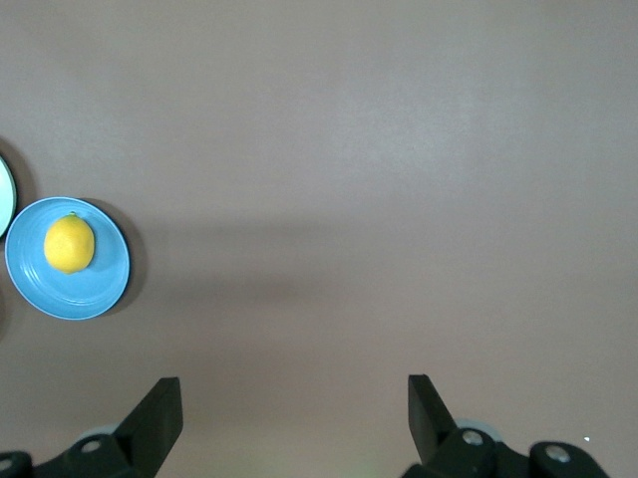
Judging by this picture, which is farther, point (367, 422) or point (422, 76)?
point (367, 422)

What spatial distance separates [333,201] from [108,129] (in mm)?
363

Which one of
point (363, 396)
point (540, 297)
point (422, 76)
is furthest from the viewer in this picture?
point (363, 396)

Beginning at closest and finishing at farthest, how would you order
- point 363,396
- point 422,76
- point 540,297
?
point 422,76 → point 540,297 → point 363,396

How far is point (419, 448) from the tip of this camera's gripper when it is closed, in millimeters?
56

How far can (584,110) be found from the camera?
1.814 ft

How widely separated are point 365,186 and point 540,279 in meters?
0.31

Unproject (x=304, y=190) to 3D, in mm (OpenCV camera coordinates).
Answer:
(-25, -76, 591)

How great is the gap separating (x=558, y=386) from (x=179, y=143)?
722 mm

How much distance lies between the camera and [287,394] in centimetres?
65.2

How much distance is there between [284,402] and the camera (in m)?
0.66

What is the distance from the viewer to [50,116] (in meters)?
0.59

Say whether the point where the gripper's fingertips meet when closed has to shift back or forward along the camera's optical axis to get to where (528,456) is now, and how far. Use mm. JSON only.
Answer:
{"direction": "back", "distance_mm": 61}

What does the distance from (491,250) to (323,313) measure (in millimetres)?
281

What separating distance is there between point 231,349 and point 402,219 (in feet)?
1.15

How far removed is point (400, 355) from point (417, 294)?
10.7 cm

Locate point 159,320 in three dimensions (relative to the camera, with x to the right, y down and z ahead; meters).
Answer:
(-0.270, 0.133, 0.639)

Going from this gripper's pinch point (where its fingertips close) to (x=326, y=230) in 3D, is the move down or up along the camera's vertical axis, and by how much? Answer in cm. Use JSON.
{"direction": "up", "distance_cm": 7.5}

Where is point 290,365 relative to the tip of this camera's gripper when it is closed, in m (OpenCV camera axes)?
(-0.040, 0.150, 0.479)

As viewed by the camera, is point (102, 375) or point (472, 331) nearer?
point (472, 331)

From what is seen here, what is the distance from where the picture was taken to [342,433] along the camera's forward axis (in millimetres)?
661

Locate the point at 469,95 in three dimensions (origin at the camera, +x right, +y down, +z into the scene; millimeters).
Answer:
(214, -212, 557)

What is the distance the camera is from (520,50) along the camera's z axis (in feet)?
1.78

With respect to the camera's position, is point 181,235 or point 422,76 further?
point 181,235

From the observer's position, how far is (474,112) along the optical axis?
1.839 feet

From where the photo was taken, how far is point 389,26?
0.55 meters

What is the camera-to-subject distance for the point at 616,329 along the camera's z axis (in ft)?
1.99
